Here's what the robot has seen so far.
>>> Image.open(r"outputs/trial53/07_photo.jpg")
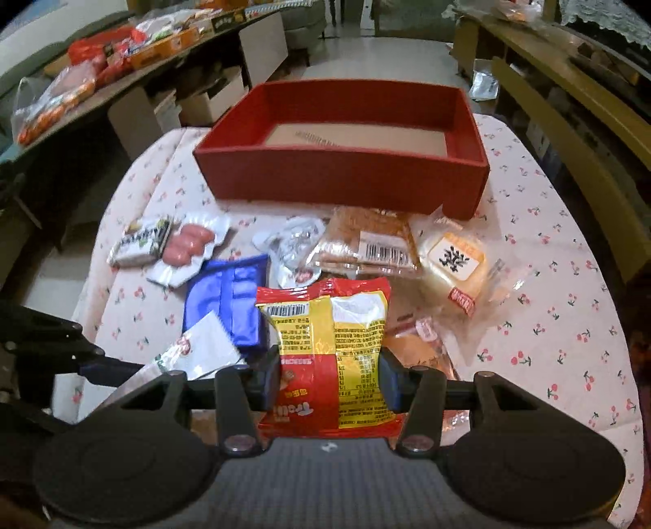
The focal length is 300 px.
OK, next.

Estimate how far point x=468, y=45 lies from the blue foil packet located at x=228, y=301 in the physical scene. 54.9in
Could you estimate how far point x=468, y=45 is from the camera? 34.8in
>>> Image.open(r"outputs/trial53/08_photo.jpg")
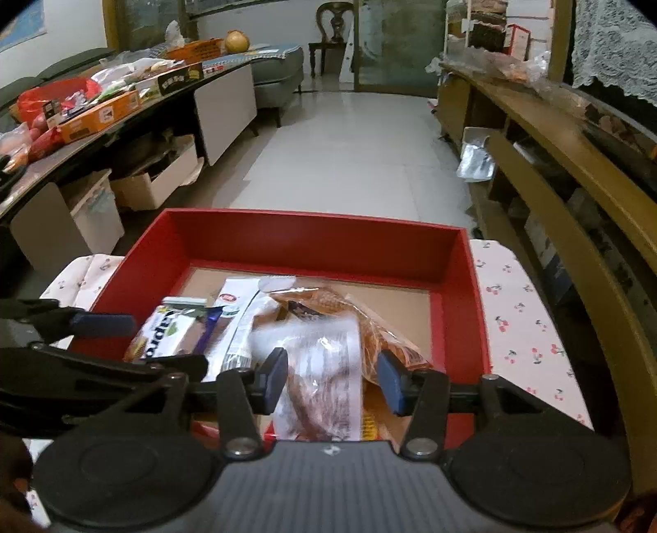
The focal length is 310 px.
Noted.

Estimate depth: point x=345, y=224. 10.0in
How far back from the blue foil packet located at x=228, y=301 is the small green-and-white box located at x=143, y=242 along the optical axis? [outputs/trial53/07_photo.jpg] 1.8in
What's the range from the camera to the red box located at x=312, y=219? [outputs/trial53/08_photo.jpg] 10.1in
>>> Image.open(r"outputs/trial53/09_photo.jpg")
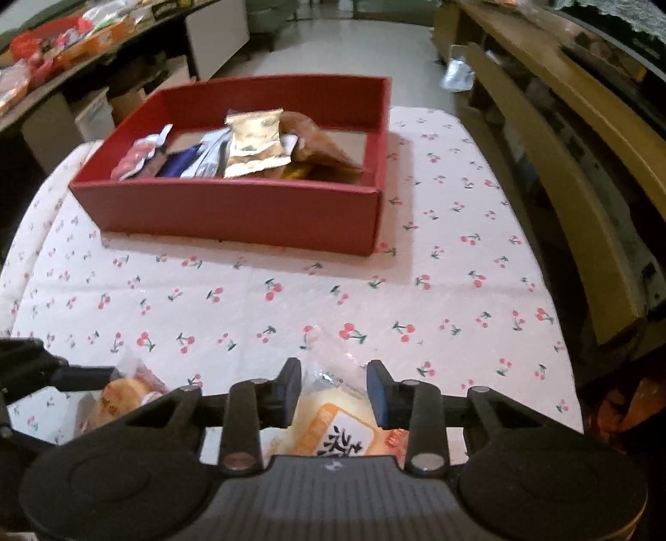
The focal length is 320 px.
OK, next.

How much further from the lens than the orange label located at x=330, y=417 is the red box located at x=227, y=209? 1.6in
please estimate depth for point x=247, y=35 46.8in
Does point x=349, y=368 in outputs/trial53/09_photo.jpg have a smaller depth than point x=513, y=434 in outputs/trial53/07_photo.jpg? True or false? false
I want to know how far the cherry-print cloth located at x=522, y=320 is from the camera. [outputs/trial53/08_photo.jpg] 10.2in
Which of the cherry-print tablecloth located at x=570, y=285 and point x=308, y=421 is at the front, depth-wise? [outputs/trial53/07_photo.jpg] point x=308, y=421
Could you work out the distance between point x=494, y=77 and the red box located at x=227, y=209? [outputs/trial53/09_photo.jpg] 21.5in
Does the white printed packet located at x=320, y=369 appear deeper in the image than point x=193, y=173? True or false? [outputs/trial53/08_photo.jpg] false
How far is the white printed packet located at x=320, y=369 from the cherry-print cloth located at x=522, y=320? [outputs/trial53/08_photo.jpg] 8.8in
